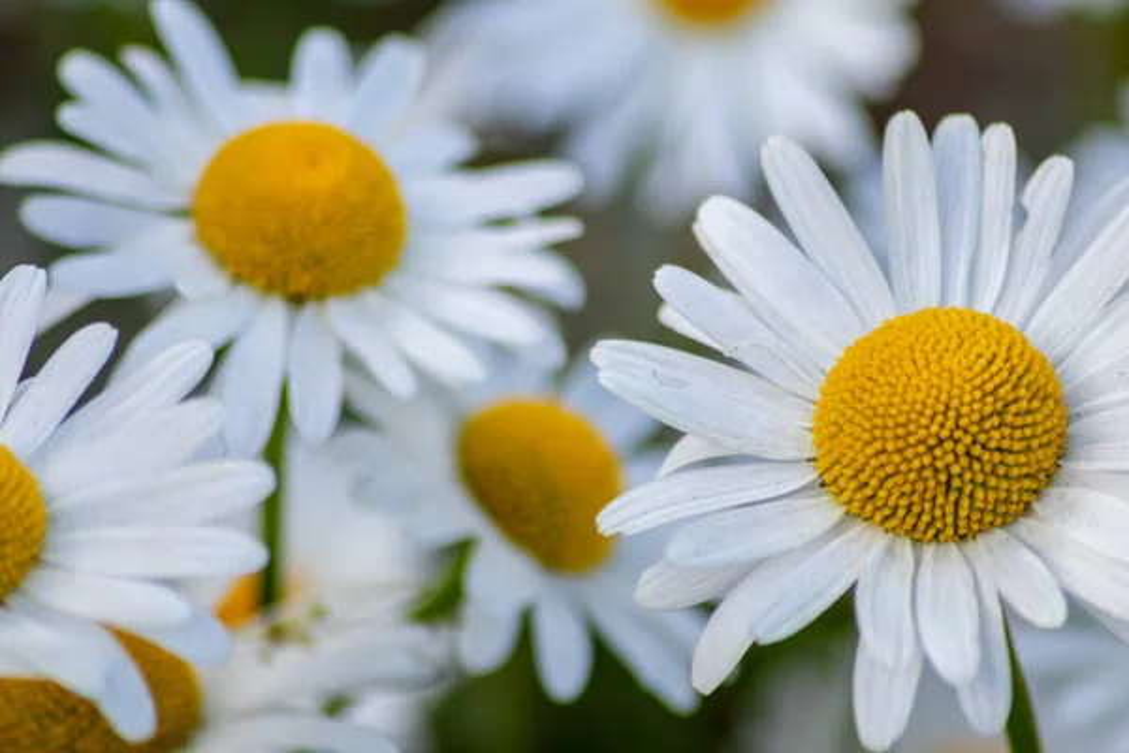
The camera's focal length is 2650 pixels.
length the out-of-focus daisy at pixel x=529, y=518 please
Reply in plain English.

Physically, the out-of-focus daisy at pixel x=529, y=518 is about 0.041 meters in length.

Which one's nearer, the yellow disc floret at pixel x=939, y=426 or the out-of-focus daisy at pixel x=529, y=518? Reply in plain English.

Out of the yellow disc floret at pixel x=939, y=426 and the out-of-focus daisy at pixel x=529, y=518, closest to the camera is the yellow disc floret.

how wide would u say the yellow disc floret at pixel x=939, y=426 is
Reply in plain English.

The physical width of the yellow disc floret at pixel x=939, y=426 comes out to 0.017 meters.

